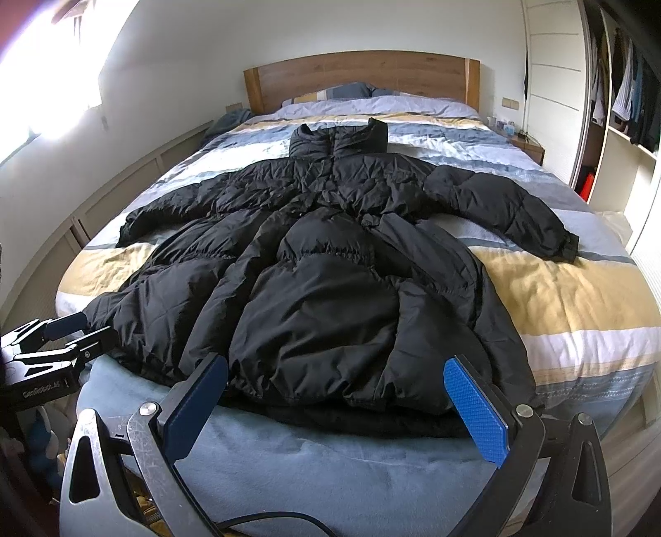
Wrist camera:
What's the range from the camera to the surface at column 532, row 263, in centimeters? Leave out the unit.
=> 34.1
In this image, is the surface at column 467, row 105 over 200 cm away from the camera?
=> No.
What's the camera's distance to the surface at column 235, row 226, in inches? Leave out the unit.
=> 14.9
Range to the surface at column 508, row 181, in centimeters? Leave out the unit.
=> 42.7
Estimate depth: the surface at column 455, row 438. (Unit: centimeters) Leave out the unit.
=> 19.1
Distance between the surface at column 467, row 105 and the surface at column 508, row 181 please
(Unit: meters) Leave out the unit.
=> 1.366
